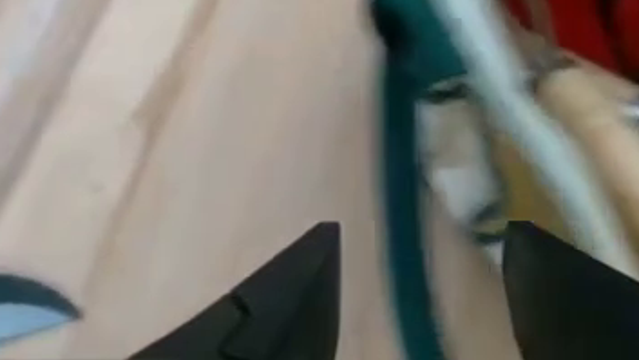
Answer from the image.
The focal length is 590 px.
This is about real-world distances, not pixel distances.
As the crow flies, the spot at (337, 75) to the spot at (513, 279) is 0.184 metres.
Seen from the camera, the spot at (120, 257) lies at a depth of 0.246 metres.
The real-world distance between the spot at (181, 216) and the spot at (122, 170) is approximately 0.034 metres.
The spot at (480, 9) and the spot at (102, 292) are 0.187 metres apart.
For the spot at (513, 279) versus the spot at (337, 75), the deeper object is the spot at (337, 75).
The camera is separated from the spot at (102, 292) by 0.242 metres.
Comparing the spot at (480, 9) with the spot at (181, 216), the object at greater depth is the spot at (181, 216).
